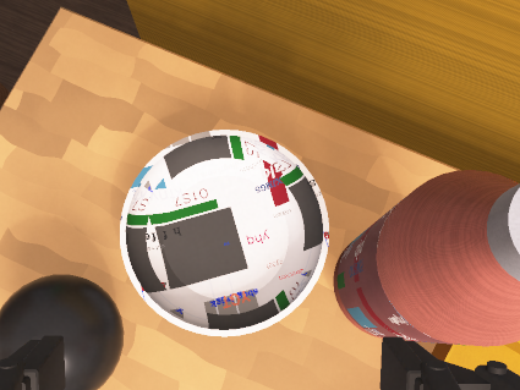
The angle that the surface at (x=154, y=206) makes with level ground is 44 degrees.
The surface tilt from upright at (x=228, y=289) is 90 degrees.
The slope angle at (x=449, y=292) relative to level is 63 degrees.
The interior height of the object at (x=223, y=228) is 1.0 inches.
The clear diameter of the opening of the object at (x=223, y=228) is 4.3 inches.
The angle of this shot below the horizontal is 76 degrees.
